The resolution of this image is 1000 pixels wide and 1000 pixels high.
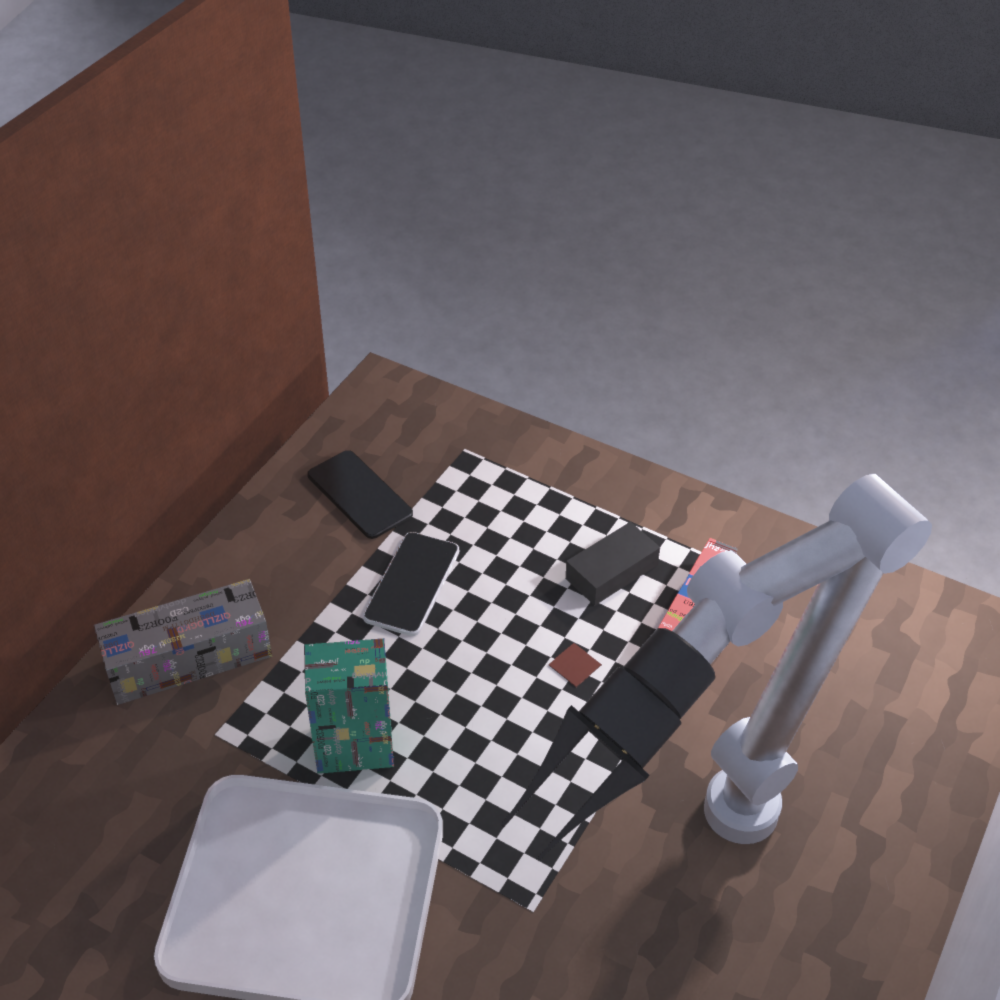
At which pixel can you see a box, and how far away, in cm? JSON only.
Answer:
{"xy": [183, 641], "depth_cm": 165.4}

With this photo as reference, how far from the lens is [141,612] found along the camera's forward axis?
5.520ft

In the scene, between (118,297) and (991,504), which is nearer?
(118,297)

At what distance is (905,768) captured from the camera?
1.630 metres

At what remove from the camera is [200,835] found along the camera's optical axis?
155.6 cm

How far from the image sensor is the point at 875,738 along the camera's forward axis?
5.437ft

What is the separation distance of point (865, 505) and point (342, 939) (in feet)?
2.289

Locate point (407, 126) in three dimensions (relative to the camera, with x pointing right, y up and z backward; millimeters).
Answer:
(-265, 1069, -4055)

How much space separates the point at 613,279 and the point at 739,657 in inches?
78.80

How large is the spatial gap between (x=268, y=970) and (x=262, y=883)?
0.324ft

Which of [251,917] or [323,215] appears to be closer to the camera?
[251,917]

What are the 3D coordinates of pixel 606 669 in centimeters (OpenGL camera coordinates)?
(12.9, -20.6, -171.9)

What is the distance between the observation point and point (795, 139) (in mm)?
4034

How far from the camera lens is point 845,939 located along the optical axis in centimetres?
148.7

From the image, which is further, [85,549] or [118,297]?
[85,549]

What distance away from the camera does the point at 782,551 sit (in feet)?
4.363

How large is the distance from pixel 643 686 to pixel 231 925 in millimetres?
522

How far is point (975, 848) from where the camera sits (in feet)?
5.122

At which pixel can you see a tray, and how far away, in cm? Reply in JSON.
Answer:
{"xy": [301, 893], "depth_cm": 151.0}
